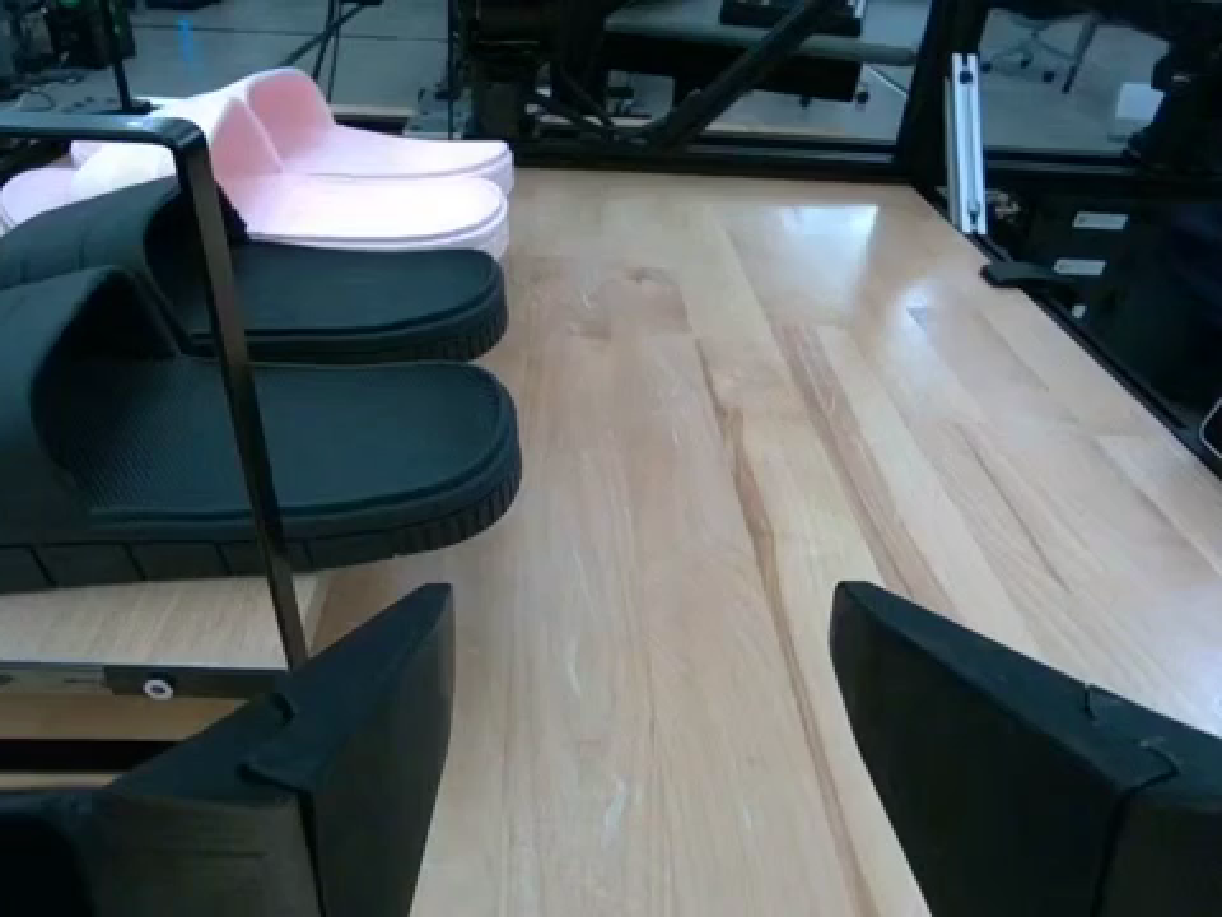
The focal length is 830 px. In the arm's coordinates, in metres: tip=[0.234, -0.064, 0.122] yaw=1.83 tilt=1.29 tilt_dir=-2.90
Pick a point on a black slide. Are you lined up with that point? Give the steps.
Black slide: at (342, 306)
Going straight down, the gripper lands: below the picture
Offset right in the picture ≈ -0.094 m
Offset up in the picture ≈ 0.217 m
Picture right, in the arm's axes = (cos(yaw), sin(yaw)) = (cos(1.83), sin(1.83)) = (-0.256, 0.967)
Picture up, in the arm's axes = (-sin(yaw), cos(yaw)) = (-0.967, -0.256)
Move = offset right × picture right + offset up × picture up = -0.094 × (-0.256, 0.967) + 0.217 × (-0.967, -0.256) = (-0.186, -0.146) m
New position = tip + move = (0.234, -0.064) + (-0.186, -0.146) = (0.048, -0.210) m
Distance to move = √((-0.186)² + (-0.146)²) = 0.236 m
Lined up (within 0.02 m)? 0.236 ≥ 0.02, so no
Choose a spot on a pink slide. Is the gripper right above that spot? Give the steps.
Pink slide: at (375, 215)
Going straight down, the gripper lands: below the picture
Offset right in the picture ≈ -0.101 m
Offset up in the picture ≈ 0.315 m
Picture right, in the arm's axes = (cos(yaw), sin(yaw)) = (cos(1.83), sin(1.83)) = (-0.256, 0.967)
Picture up, in the arm's axes = (-sin(yaw), cos(yaw)) = (-0.967, -0.256)
Move = offset right × picture right + offset up × picture up = -0.101 × (-0.256, 0.967) + 0.315 × (-0.967, -0.256) = (-0.279, -0.178) m
New position = tip + move = (0.234, -0.064) + (-0.279, -0.178) = (-0.045, -0.242) m
Distance to move = √((-0.279)² + (-0.178)²) = 0.331 m
Lined up (within 0.02 m)? 0.331 ≥ 0.02, so no
